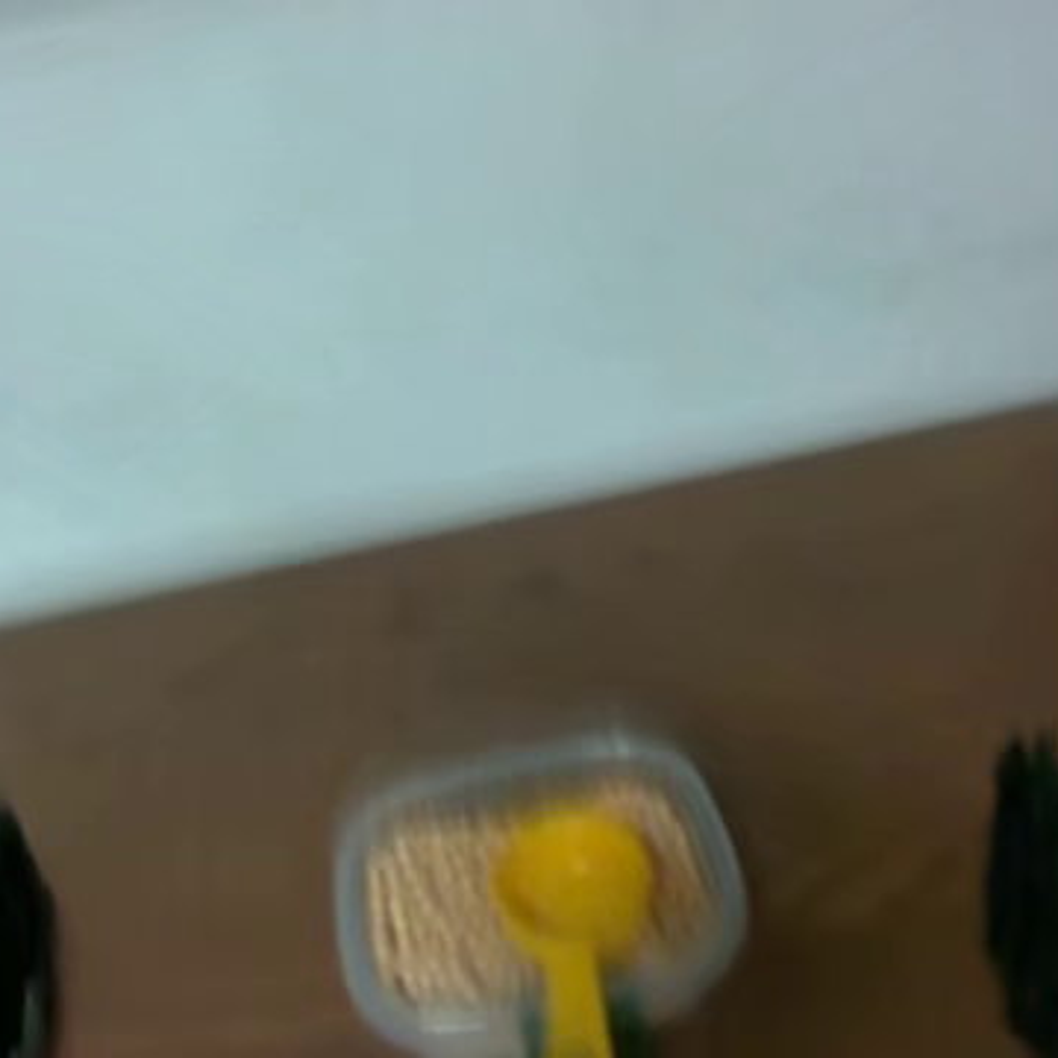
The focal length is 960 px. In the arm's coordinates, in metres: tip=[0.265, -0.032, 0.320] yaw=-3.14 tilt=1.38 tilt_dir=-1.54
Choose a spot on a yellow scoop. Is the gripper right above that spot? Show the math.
Yellow scoop: pixel (577, 865)
Going straight down, the gripper lands: below the image
Offset right in the image ≈ 0.008 m
Offset up in the image ≈ 0.181 m
Image right, in the arm's axes = (cos(yaw), sin(yaw)) = (cos(-3.14), sin(-3.14)) = (-1.000, -0.002)
Image up, in the arm's axes = (-sin(yaw), cos(yaw)) = (0.002, -1.000)
Move = offset right × image right + offset up × image up = 0.008 × (-1.000, -0.002) + 0.181 × (0.002, -1.000) = (-0.008, -0.181) m
Goal = tip + move = (0.265, -0.032) + (-0.008, -0.181) = (0.257, -0.213) m
Distance to move = √((-0.008)² + (-0.181)²) = 0.181 m
Lined up (within 0.02 m)? 0.181 ≥ 0.02, so no
